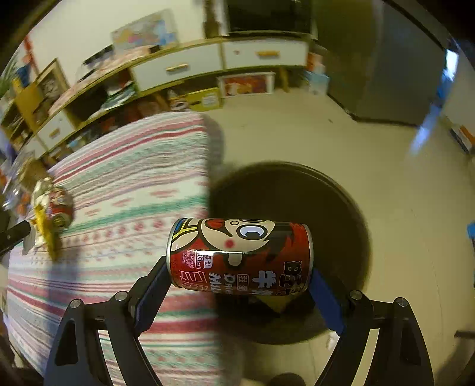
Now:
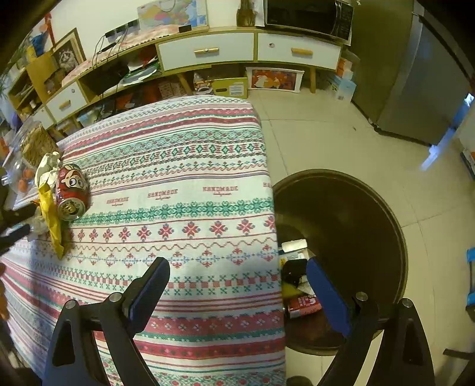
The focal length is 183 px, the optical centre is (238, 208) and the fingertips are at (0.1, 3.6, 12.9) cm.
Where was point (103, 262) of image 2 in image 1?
[83, 260]
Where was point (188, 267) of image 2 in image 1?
[135, 256]
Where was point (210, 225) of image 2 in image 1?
[153, 222]
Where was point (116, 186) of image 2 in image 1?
[92, 201]
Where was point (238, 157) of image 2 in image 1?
[181, 164]
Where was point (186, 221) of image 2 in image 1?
[136, 220]
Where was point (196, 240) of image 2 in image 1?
[142, 234]
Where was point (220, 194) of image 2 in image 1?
[163, 197]
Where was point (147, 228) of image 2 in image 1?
[110, 230]
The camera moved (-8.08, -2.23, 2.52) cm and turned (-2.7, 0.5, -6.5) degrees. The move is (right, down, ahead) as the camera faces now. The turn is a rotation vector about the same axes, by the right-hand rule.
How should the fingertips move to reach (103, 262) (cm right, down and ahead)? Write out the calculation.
Same point in image 1: (83, 260)
Lens distortion: noticeable, but triangulation still works here
Corrected for the turn = (83, 260) rotated by (2.7, -0.5, 6.5) degrees = (77, 233)
Parallax in y = 233 − 262 = -29 px
Pixels from centre = 233 − 208 = 25 px
Depth = (focal length × move down − pixels from centre × move ahead) ÷ parallax = (183 × (-2.23) − 25 × 2.52) ÷ (-29) = (-408.09 − 63) ÷ (-29) = -471.09 ÷ (-29) = 16.2 cm
Right of the camera ≈ -15.5 cm
Down from the camera ≈ 6.1 cm
From the fingertips = (right, down, depth) − fingertips = (-15.5, 6.1, 16.2) − (0.1, 3.6, 12.9) = (-15.6, 2.5, 3.3) cm
Would the fingertips close on that exact spot? no
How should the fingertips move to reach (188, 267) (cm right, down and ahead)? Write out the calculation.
Same point in image 1: (135, 256)
Lens distortion: too large to triangulate
Estimated depth ≈ 16.4 cm
Right of the camera ≈ -4.7 cm
Down from the camera ≈ 5.7 cm
From the fingertips = (right, down, depth) − fingertips = (-4.7, 5.7, 16.4) − (0.1, 3.6, 12.9) = (-4.8, 2.1, 3.5) cm
Would the fingertips close on that exact spot? no
